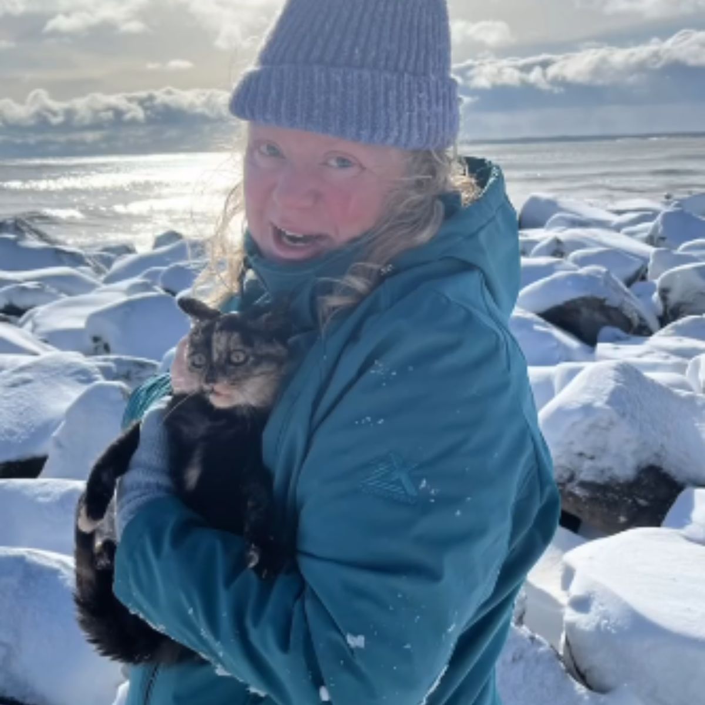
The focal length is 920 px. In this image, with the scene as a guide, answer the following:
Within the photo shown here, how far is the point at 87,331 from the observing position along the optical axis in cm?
870

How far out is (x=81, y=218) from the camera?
34500mm

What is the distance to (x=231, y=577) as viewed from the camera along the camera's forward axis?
139 cm

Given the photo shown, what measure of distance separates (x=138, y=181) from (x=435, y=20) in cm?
5626

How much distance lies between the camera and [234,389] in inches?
76.8

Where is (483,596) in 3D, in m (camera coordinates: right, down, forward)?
(0.19, 0.36, 1.35)

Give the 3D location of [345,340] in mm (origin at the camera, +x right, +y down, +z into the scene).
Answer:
(-10, -18, 1391)

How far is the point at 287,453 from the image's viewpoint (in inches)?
56.1

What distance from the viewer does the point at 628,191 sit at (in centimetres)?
3706

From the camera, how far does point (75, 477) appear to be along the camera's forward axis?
5.07 meters

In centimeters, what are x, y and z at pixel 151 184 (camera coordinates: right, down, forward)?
(-1148, -957, 5253)

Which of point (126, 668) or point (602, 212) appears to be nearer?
point (126, 668)

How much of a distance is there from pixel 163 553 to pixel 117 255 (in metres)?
18.9

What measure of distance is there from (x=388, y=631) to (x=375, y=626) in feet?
0.06

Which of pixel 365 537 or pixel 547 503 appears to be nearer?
pixel 365 537

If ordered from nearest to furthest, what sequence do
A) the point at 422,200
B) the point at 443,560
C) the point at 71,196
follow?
1. the point at 443,560
2. the point at 422,200
3. the point at 71,196

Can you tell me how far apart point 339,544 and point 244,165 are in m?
0.73

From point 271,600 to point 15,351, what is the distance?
23.3ft

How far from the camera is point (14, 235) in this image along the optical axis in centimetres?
1761

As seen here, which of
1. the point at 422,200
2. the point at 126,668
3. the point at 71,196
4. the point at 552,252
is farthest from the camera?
the point at 71,196

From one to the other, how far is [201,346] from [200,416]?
0.52 ft

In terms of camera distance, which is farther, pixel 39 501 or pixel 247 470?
pixel 39 501

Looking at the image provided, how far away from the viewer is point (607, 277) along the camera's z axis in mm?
9281
